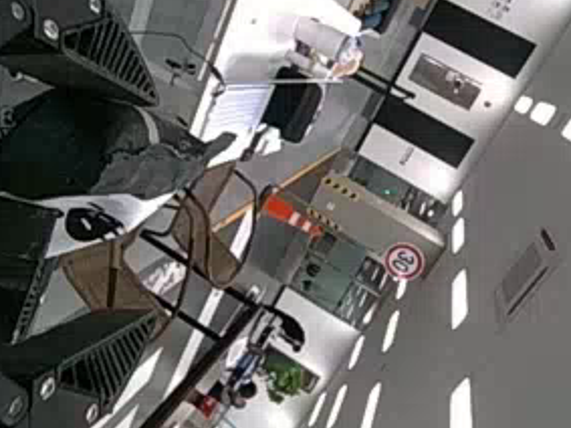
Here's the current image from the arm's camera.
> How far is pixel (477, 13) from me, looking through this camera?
7.72 m
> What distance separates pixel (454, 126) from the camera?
8.35 m
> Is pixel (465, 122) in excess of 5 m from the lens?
yep
